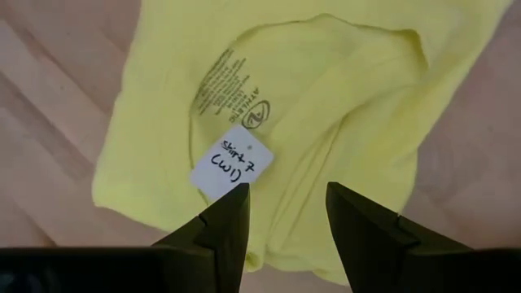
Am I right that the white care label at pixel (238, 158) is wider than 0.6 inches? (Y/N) Y
